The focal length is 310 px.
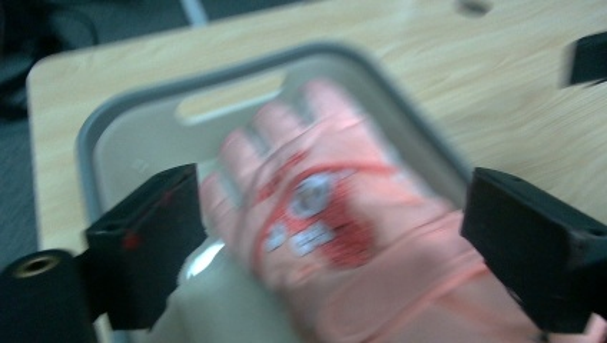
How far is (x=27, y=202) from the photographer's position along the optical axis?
93.6cm

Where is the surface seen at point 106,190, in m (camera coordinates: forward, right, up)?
(0.171, -0.109, -0.010)

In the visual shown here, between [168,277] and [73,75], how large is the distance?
1.131 feet

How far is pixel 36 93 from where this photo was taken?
306mm

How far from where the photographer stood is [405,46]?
37.5 cm

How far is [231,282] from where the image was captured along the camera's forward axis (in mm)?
217

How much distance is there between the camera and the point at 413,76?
1.140 ft

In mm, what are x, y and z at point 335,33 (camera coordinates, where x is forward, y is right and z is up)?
(380, 39, 170)

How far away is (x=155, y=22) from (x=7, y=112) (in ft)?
2.130

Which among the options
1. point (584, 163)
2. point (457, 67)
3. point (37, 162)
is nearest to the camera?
point (37, 162)

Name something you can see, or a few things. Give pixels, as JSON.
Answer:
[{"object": "glove", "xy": [322, 215]}]

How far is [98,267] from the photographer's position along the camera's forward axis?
0.201 feet

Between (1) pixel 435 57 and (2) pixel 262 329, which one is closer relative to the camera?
(2) pixel 262 329

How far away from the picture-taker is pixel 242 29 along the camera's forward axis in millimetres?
374

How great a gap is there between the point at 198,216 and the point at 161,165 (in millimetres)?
169

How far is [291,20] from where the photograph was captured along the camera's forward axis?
38.9cm

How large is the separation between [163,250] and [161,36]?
362 millimetres

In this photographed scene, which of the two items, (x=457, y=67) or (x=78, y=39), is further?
(x=78, y=39)
